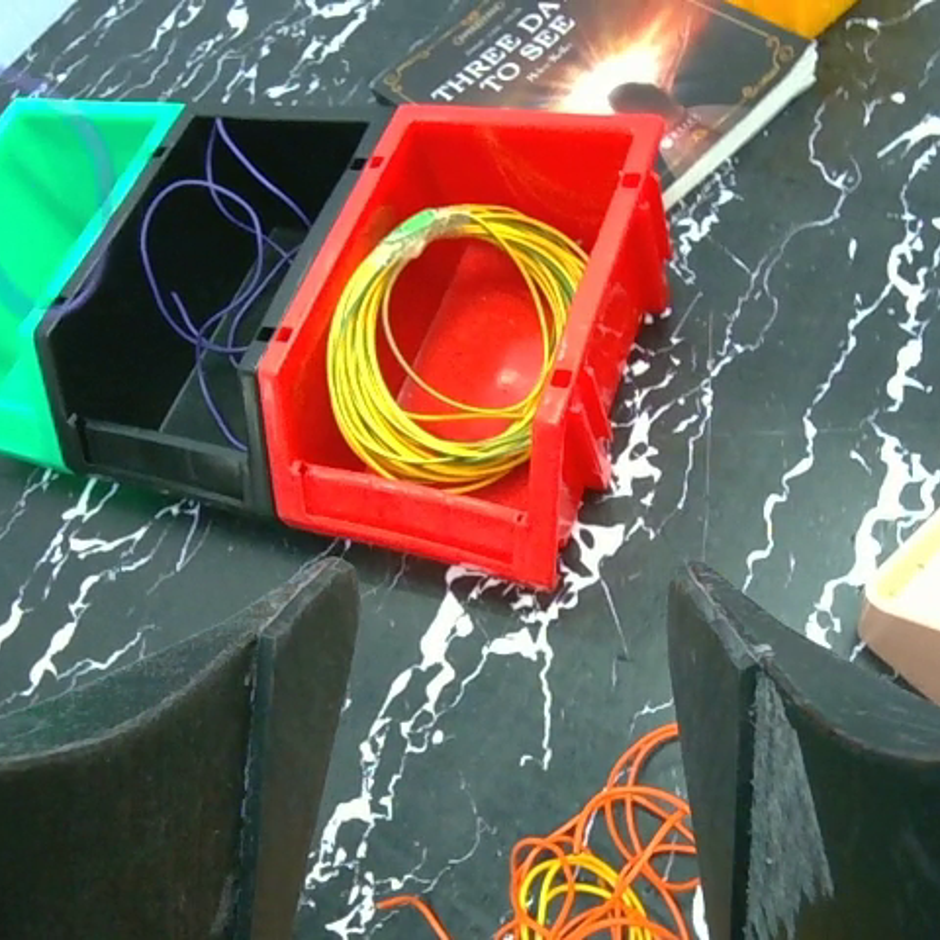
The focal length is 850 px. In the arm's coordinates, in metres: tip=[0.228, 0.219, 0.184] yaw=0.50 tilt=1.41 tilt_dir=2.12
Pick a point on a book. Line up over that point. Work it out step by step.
Book: at (684, 59)
Where the gripper would land: (657, 769)
Error right in the image ~ 0.045 m
Error up in the image ~ 0.343 m
Image right, in the arm's axes = (cos(yaw), sin(yaw)) = (cos(0.50), sin(0.50)) = (0.878, 0.479)
Image up, in the arm's axes = (-sin(yaw), cos(yaw)) = (-0.479, 0.878)
Move = error right * image right + error up * image up = 0.045 * (0.878, 0.479) + 0.343 * (-0.479, 0.878) = (-0.125, 0.323) m
New position = tip + move = (0.228, 0.219) + (-0.125, 0.323) = (0.103, 0.542) m
Distance to move = sqrt((-0.125)**2 + 0.323**2) = 0.346 m
Lined up before moving (within 0.02 m)? 0.346 >= 0.02, so no
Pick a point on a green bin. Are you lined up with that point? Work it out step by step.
Green bin: at (26, 204)
Where the gripper would land: (657, 769)
Error right in the image ~ -0.311 m
Error up in the image ~ 0.301 m
Image right, in the arm's axes = (cos(yaw), sin(yaw)) = (cos(0.50), sin(0.50)) = (0.878, 0.479)
Image up, in the arm's axes = (-sin(yaw), cos(yaw)) = (-0.479, 0.878)
Move = error right * image right + error up * image up = -0.311 * (0.878, 0.479) + 0.301 * (-0.479, 0.878) = (-0.417, 0.115) m
New position = tip + move = (0.228, 0.219) + (-0.417, 0.115) = (-0.189, 0.334) m
Distance to move = sqrt((-0.417)**2 + 0.115**2) = 0.433 m
Lined up (within 0.02 m)? 0.433 >= 0.02, so no
